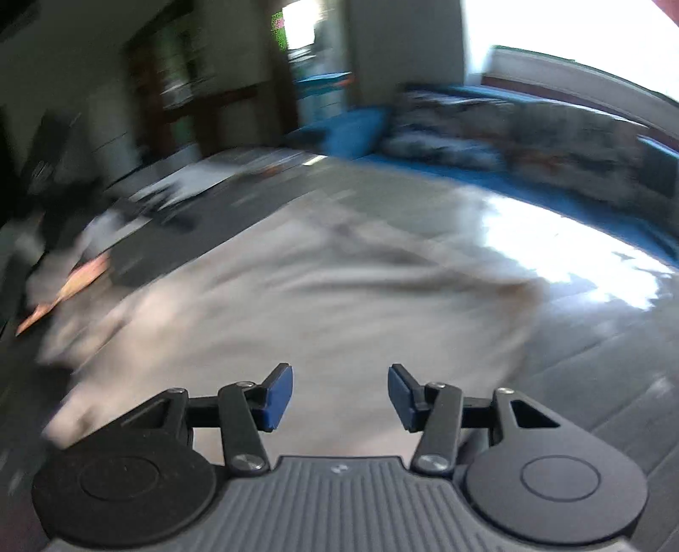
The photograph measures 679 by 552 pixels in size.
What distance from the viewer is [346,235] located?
1.021ft

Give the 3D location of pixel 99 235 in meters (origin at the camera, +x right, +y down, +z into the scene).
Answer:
(-0.400, -0.099, 0.403)

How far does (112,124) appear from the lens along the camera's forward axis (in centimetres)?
295.0

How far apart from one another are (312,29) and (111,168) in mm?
3183

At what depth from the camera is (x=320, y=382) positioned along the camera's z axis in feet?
0.618

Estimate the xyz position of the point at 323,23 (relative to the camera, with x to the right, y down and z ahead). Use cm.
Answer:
(-22.5, -339.1, 286.2)

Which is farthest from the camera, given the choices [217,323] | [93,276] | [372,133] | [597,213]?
[372,133]

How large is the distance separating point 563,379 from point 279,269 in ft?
0.801

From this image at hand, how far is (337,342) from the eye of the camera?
0.693 feet

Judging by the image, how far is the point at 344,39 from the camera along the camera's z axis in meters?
1.561

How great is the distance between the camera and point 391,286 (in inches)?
9.78

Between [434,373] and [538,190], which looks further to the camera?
[538,190]

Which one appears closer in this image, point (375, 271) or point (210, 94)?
point (375, 271)

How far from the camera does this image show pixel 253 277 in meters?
0.272

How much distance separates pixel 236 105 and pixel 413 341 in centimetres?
302.0

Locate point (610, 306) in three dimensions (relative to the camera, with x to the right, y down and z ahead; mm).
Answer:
(241, 10, 206)

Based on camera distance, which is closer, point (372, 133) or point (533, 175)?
point (533, 175)

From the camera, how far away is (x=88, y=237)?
0.406 meters

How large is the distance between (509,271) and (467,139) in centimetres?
138.1

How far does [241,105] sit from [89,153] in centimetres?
244.4

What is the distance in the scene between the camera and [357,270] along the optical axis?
267 mm

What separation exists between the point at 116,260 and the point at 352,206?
31.1cm

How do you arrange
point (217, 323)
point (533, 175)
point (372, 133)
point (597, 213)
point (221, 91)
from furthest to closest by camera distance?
point (221, 91), point (372, 133), point (533, 175), point (597, 213), point (217, 323)
